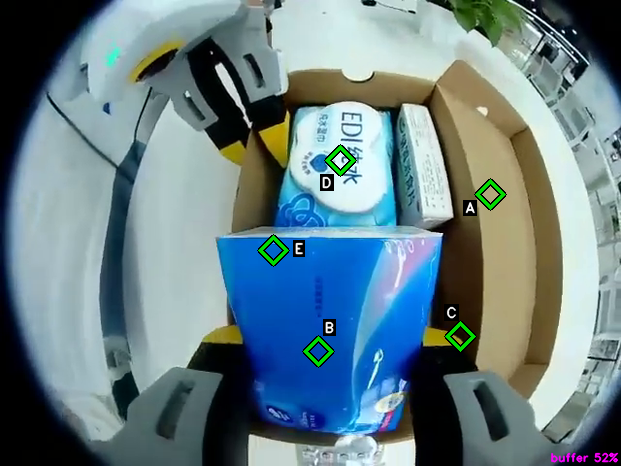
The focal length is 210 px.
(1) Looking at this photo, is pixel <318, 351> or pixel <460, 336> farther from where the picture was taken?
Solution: pixel <460, 336>
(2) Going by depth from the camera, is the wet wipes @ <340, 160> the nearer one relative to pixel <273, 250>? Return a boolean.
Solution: false
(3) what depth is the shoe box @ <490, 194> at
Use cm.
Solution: 11.4 cm
